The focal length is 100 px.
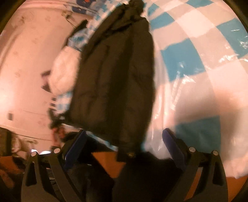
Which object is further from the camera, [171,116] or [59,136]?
[59,136]

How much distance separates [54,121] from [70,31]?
136.0 centimetres

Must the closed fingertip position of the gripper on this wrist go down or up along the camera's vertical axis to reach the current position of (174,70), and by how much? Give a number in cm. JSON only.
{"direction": "up", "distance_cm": 8.3}

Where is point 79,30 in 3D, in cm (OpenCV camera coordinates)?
(-44.9, -73.2, 66.4)

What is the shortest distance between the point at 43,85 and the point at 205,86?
3.784ft

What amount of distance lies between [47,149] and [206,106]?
1366 mm

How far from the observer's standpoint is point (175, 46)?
0.357 feet

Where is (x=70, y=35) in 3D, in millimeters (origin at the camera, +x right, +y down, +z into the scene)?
(-601, -756, 731)

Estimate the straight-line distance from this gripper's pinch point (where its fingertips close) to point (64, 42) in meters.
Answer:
1.341

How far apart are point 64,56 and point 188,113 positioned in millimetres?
874

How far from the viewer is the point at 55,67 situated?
0.609 meters

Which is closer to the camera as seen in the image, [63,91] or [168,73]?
[168,73]

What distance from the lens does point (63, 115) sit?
0.433m

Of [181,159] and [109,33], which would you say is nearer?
[181,159]

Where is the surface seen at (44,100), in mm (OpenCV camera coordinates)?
(-919, -41, 812)

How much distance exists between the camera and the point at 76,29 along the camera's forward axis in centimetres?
67.8

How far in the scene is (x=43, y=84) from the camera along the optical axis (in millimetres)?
723

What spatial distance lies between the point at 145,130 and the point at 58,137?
498 mm

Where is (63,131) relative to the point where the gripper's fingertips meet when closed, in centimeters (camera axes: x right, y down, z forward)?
(-33.8, 11.5, 30.4)

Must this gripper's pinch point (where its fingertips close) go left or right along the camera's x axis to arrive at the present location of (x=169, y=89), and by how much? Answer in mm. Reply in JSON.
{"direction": "right", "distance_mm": 58}

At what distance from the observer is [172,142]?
0.282 ft

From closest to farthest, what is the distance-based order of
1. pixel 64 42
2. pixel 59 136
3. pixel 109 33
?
pixel 109 33 → pixel 59 136 → pixel 64 42

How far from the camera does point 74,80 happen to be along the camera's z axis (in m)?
0.612

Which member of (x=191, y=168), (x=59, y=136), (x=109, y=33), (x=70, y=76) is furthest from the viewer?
(x=70, y=76)

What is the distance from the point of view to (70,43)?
2.199 ft

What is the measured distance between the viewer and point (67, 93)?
2.314 feet

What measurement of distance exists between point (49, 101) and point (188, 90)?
120.9cm
